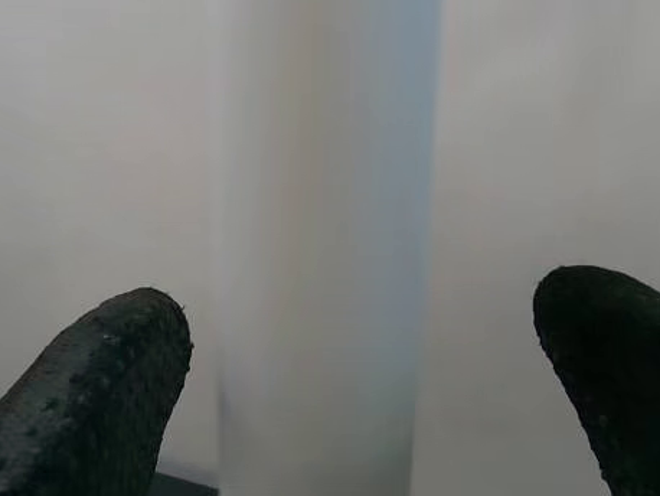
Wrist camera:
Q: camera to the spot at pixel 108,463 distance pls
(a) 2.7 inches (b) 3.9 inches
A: a
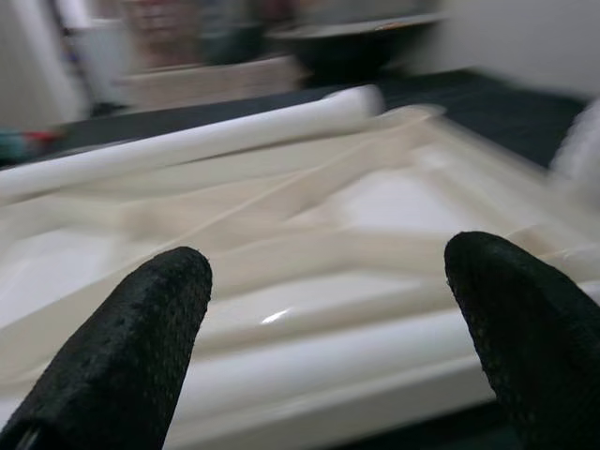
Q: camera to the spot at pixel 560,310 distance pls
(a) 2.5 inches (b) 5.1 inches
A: a
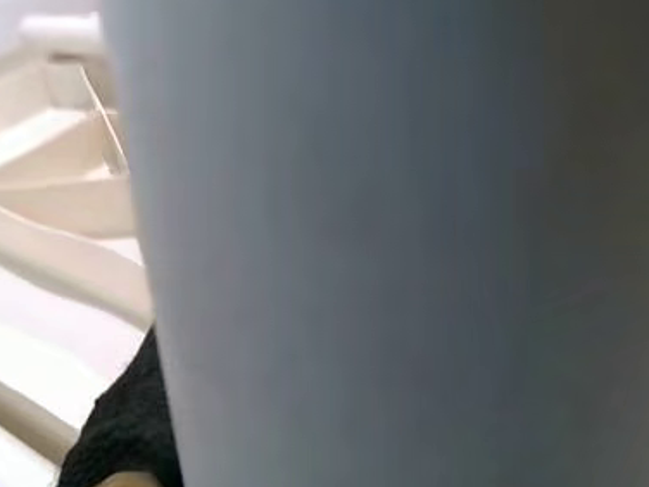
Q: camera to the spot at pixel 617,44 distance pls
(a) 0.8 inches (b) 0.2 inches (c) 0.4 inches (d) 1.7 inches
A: d
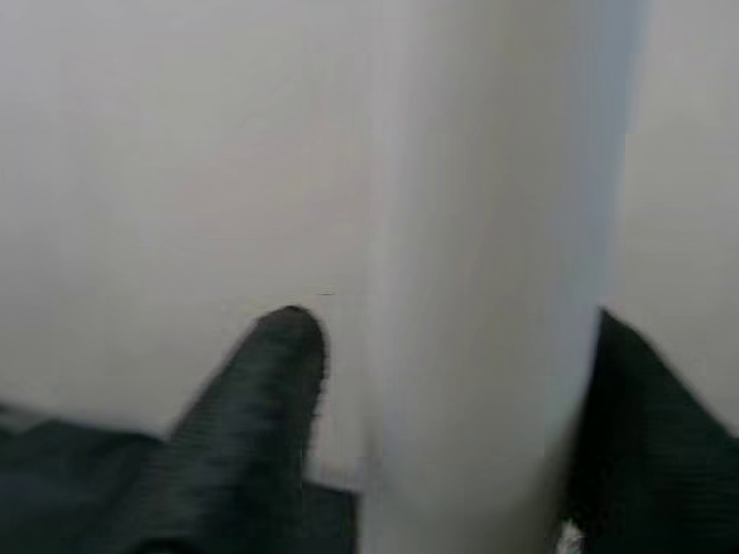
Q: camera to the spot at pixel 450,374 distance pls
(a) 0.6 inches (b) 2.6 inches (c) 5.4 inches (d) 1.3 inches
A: b
